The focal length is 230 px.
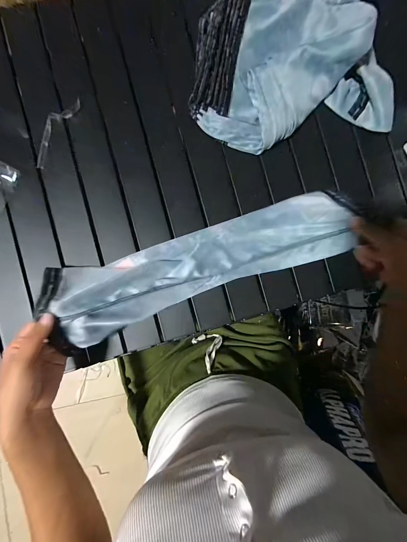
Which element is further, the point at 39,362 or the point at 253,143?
the point at 253,143

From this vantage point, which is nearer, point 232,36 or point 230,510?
point 230,510

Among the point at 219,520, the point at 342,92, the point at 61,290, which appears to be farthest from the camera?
the point at 342,92

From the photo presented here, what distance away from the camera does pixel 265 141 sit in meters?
0.36

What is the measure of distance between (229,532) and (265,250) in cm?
29.0

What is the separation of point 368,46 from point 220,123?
23.8cm

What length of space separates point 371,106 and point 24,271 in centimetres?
62.0

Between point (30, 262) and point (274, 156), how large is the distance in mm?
429

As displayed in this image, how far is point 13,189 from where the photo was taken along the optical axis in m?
0.35

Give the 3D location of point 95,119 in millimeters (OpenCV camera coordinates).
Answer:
(-172, -242, 364)

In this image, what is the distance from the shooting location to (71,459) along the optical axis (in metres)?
0.29

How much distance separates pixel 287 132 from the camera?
367 millimetres

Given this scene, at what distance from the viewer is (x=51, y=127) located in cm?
36.0

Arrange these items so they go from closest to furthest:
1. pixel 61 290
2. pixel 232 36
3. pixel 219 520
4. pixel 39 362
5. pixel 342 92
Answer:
1. pixel 219 520
2. pixel 39 362
3. pixel 61 290
4. pixel 232 36
5. pixel 342 92

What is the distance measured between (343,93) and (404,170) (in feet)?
0.57

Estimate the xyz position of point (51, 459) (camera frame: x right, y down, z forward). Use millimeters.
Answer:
(-181, 226, 272)

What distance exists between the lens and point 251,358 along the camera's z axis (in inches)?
16.57

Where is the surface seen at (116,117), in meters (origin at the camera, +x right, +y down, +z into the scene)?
(-0.141, -0.250, 0.370)

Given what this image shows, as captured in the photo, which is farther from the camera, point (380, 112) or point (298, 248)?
point (380, 112)

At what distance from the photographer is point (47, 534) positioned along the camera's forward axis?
0.834 feet

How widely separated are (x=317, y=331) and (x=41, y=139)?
76.5 centimetres

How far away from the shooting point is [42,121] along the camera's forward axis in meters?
0.36

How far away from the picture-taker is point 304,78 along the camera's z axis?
0.35 meters
